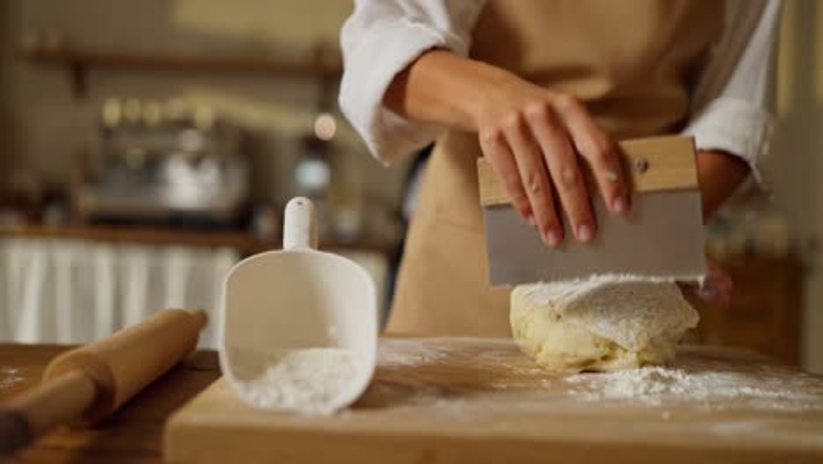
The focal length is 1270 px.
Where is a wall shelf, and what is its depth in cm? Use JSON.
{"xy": [176, 62], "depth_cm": 295.8}
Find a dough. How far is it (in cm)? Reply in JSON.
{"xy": [600, 322], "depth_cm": 98.3}
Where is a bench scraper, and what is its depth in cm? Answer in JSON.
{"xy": [618, 236], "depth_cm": 92.0}
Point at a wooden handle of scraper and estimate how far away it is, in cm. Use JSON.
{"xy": [635, 166], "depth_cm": 89.4}
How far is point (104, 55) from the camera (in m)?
2.936
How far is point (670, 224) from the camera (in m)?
0.904
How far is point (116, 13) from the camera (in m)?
3.027
